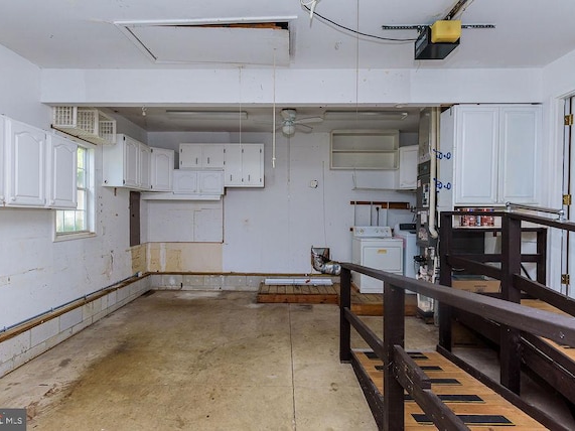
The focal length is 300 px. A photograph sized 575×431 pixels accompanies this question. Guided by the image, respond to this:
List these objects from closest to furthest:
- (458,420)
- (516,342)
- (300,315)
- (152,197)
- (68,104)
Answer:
(458,420) → (516,342) → (68,104) → (300,315) → (152,197)

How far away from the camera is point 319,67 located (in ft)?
10.2

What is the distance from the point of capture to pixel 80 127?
136 inches

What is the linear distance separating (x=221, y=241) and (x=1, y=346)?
3.32m

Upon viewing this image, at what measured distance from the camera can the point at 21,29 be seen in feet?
7.87

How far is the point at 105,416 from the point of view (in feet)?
6.75

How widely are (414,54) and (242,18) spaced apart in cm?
160

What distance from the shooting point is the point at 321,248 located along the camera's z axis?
552 cm

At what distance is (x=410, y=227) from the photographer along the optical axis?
16.7ft

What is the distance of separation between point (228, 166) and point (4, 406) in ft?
12.7

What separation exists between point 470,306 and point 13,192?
10.3 feet

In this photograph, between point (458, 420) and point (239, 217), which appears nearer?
point (458, 420)

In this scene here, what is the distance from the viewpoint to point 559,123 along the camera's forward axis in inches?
121

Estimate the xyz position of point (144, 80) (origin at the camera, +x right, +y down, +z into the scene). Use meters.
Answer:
(-1.50, -1.41, 3.11)

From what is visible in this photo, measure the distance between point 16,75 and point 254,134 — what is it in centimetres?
332

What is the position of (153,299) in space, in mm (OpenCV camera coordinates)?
(-2166, 1357, 4812)

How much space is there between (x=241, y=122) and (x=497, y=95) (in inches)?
133

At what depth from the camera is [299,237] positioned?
5.55 m

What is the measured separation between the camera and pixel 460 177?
3249 mm

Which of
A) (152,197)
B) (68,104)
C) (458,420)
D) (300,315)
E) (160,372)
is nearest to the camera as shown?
(458,420)

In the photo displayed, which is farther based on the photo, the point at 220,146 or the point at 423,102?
the point at 220,146

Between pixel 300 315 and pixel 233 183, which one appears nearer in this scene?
pixel 300 315

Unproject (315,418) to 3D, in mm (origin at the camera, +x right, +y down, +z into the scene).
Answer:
(191, 1395, 2085)
